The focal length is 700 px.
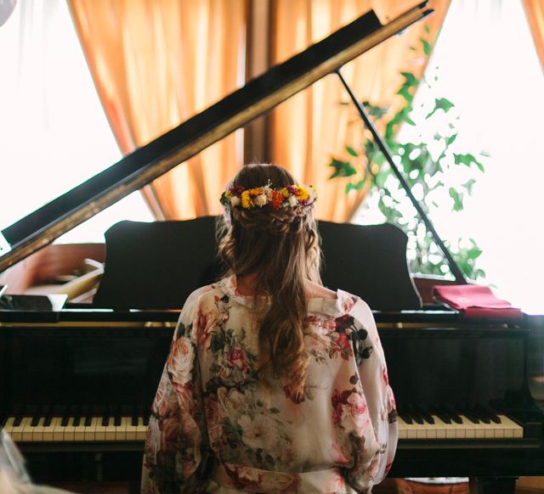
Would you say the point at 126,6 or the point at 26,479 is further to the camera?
the point at 126,6

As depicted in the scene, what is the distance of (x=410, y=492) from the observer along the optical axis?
3.04 m

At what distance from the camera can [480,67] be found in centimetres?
456

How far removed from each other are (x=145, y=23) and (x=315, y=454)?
3.28m

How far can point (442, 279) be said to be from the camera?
10.1 ft

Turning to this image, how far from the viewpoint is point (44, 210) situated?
1905 mm

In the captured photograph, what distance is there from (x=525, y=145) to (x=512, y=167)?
0.17 metres

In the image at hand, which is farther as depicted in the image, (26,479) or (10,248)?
(10,248)

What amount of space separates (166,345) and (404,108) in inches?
98.1

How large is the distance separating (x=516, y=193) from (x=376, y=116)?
1.20m

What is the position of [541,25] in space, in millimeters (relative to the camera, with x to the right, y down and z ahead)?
(1727, -1427, 4520)

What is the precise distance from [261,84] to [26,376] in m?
1.16

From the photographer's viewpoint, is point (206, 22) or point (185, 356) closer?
point (185, 356)

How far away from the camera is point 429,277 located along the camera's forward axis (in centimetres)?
312

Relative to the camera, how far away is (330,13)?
4.38 metres

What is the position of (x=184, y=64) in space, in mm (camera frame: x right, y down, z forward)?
(-531, -1116, 4289)

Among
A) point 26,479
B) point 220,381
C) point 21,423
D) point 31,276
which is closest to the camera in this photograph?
point 26,479

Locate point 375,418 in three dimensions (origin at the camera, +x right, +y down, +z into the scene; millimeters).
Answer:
(260, 431, 1771)

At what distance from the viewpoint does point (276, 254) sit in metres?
1.64

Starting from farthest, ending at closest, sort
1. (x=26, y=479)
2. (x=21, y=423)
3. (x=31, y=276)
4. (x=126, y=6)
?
(x=126, y=6) > (x=31, y=276) > (x=21, y=423) > (x=26, y=479)

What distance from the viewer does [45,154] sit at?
4340 millimetres

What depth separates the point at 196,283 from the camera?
7.92ft

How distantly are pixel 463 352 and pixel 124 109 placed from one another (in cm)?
274
